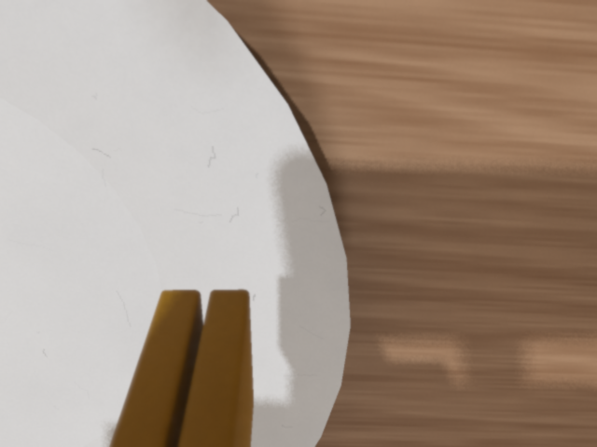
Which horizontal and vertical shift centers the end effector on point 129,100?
Adjust 0.018 m to the left and 0.020 m up.
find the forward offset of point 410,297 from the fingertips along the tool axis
About 0.056 m along the axis.
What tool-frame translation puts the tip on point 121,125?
You'd move 0.021 m to the left, 0.014 m up and 0.047 m forward.
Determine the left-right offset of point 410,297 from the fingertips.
0.039 m to the right or so.
